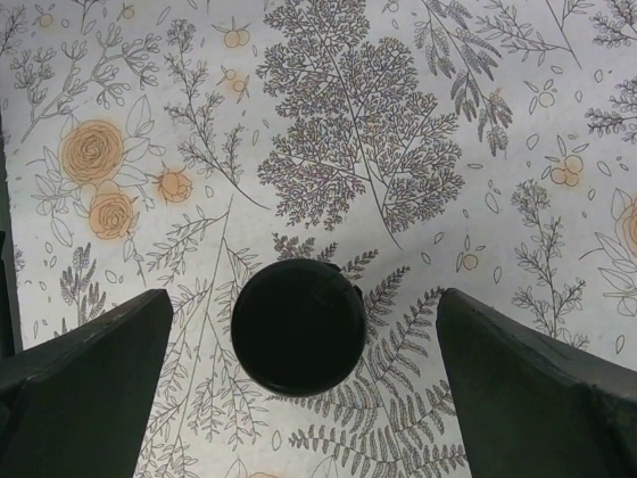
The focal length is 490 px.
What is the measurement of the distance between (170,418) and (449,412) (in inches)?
5.42

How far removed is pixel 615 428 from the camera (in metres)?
0.06

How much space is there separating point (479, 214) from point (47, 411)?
0.705ft

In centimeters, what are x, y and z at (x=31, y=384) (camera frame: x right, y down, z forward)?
(-4.5, 2.3, 7.6)

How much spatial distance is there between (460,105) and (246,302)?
0.17m

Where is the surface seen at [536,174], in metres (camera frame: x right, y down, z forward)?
(0.109, -0.032, 0.250)

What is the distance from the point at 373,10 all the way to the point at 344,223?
123mm

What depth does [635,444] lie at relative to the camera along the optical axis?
6.1 centimetres

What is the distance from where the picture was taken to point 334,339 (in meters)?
0.14

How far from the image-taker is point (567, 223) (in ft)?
0.80

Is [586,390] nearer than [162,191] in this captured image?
Yes

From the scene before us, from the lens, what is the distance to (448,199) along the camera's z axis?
0.827 ft

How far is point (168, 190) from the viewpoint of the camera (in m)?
0.27

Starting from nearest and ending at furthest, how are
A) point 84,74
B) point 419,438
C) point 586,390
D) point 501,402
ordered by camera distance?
point 586,390, point 501,402, point 419,438, point 84,74

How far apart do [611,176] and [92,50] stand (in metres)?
0.30

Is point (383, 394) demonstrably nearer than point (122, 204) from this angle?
Yes

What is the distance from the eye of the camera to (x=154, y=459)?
24.3 cm

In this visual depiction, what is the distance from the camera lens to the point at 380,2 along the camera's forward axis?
0.908 ft

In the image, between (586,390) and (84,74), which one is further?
(84,74)

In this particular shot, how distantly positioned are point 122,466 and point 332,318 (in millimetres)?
66

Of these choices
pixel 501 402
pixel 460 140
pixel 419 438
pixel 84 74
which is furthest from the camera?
pixel 84 74

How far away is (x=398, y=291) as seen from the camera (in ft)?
0.81

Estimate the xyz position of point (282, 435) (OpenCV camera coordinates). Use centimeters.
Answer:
(-1.8, 9.6, 23.9)
